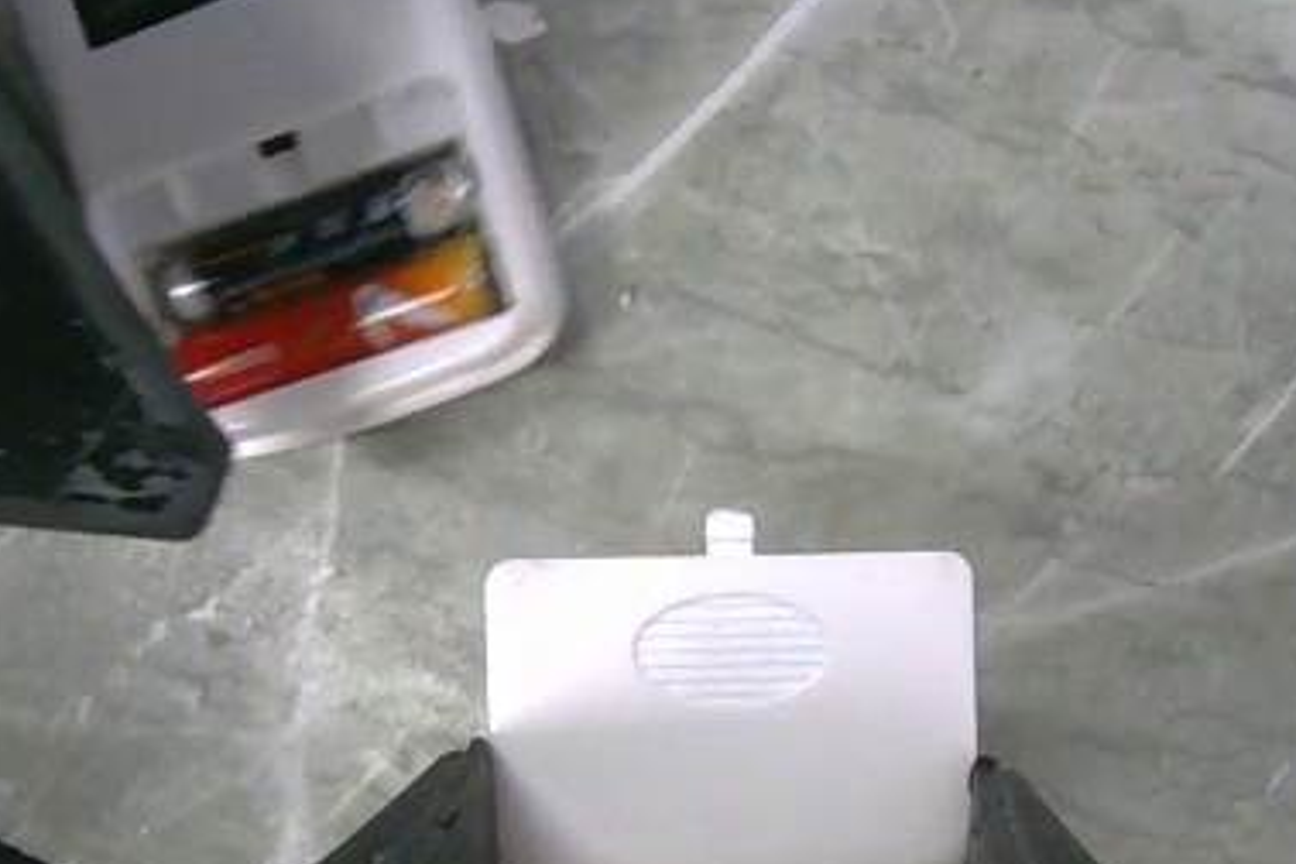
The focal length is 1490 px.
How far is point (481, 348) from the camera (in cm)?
18.3
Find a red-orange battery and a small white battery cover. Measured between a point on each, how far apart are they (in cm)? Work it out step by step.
Red-orange battery: at (420, 296), depth ~ 18.1 cm
Small white battery cover: at (732, 697), depth ~ 15.0 cm
Offset in the image plane ~ 6.1 cm
Depth offset = 18.1 - 15.0 = 3.1 cm
Distance = sqrt(offset in the image plane**2 + depth offset**2) = sqrt(6.1**2 + 3.1**2) = 6.8 cm
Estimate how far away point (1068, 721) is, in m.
0.19
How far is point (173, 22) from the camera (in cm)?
17.7
